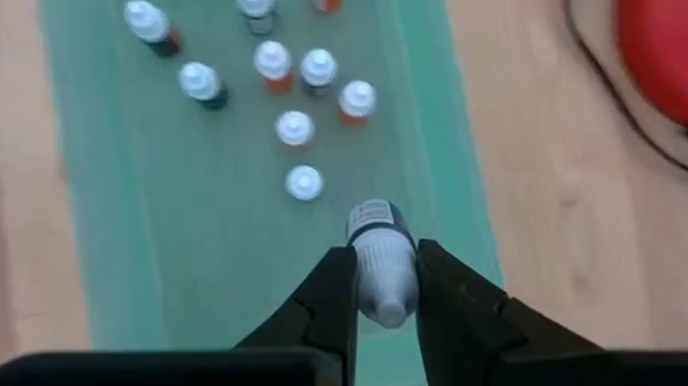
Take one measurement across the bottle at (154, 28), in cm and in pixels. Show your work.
True size ≈ 4.0 cm
Opposite edges: (127, 1), (178, 52)
Apparent size = √((178 - 127)² + (52 - 1)²) = 72 px
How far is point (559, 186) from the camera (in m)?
0.272
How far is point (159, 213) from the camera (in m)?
0.261
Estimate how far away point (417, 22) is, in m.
0.271
